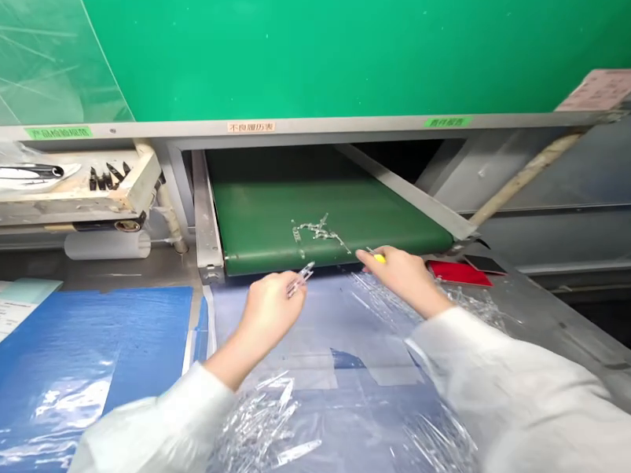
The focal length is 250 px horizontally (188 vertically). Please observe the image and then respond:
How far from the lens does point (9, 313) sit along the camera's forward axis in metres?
0.338

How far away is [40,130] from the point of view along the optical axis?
0.803 feet

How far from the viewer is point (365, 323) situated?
501 millimetres

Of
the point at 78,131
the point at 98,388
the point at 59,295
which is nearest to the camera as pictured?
the point at 78,131

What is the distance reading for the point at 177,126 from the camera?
30.8 cm

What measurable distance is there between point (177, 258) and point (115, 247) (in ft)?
0.474

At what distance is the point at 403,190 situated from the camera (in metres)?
0.631

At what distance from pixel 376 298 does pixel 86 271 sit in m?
0.648

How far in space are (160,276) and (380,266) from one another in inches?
17.61

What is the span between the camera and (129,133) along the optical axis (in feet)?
0.942

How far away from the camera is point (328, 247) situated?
462 millimetres

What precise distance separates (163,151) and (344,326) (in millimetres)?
532

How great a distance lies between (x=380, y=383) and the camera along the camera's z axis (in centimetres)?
42.5

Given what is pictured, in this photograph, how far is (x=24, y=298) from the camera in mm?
368

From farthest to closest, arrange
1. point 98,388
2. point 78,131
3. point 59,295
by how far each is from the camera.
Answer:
point 59,295 → point 98,388 → point 78,131

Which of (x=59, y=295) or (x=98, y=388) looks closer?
(x=98, y=388)

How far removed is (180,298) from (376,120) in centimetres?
53.8

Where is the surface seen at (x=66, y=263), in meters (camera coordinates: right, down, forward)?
(-0.603, 0.092, 0.467)

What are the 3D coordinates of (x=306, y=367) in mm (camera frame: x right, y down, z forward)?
(-17, 270, 407)

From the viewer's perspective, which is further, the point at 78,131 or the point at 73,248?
the point at 73,248

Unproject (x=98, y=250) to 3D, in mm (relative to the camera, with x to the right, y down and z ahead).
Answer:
(-480, 44, 447)

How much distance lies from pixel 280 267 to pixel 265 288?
0.486 ft
